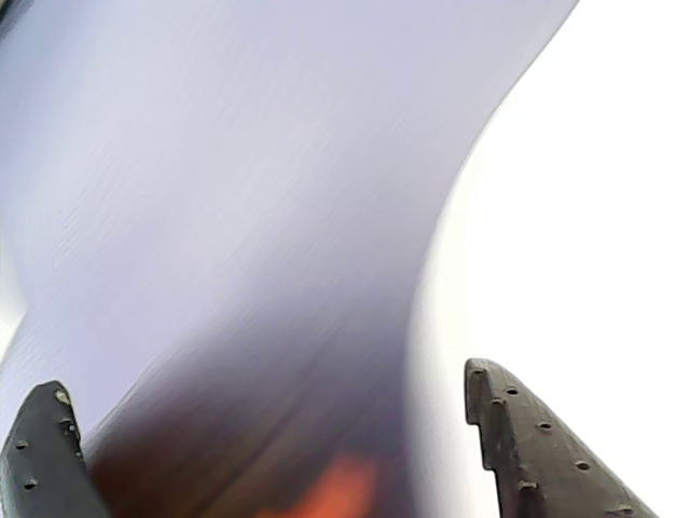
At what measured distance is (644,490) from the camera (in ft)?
0.649
